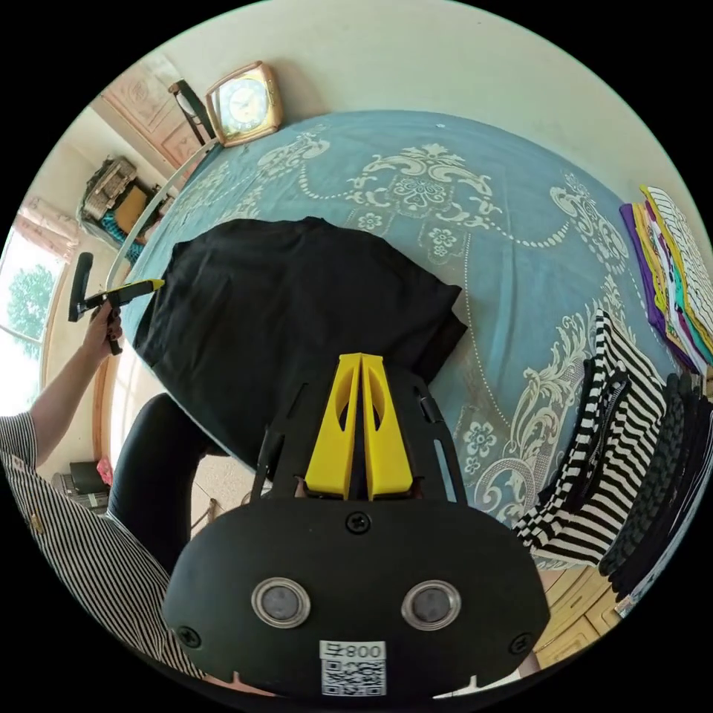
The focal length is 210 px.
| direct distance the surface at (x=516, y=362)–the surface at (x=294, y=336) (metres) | 0.30 |
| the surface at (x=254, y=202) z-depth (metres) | 0.40 |
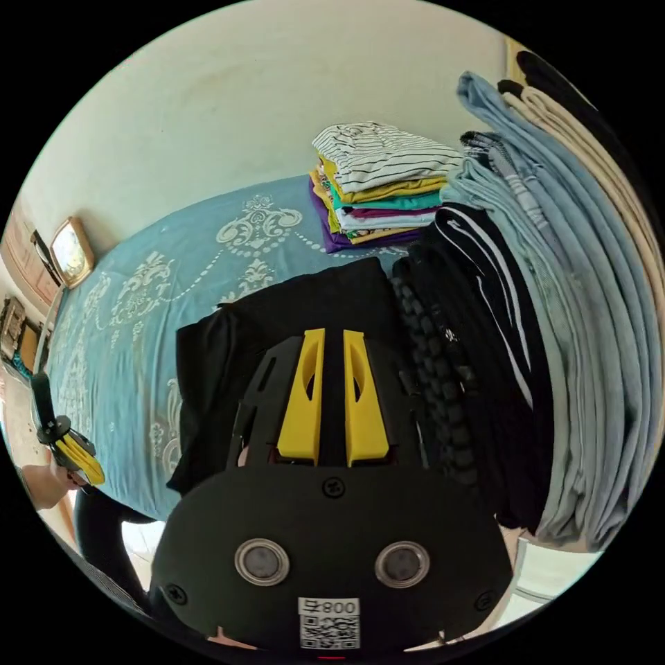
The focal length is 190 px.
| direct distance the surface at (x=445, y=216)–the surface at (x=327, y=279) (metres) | 0.19 |
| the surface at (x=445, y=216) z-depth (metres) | 0.16 |
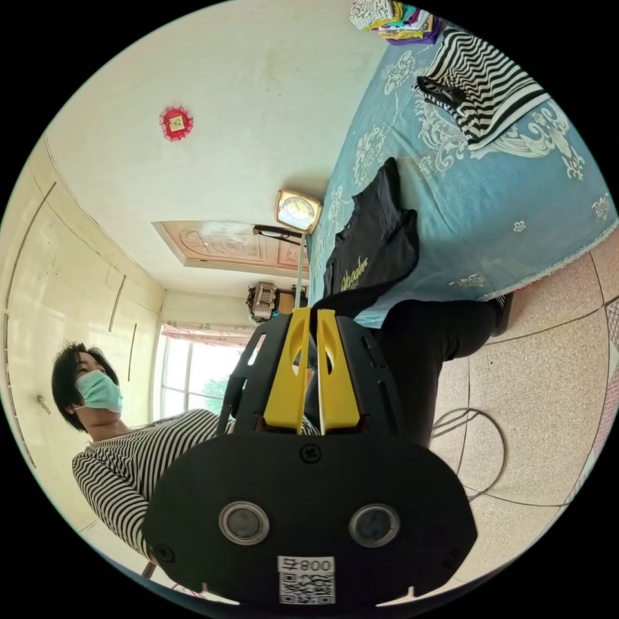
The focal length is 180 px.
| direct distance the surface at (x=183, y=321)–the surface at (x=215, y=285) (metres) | 1.18 |
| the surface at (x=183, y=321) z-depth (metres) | 3.40 |
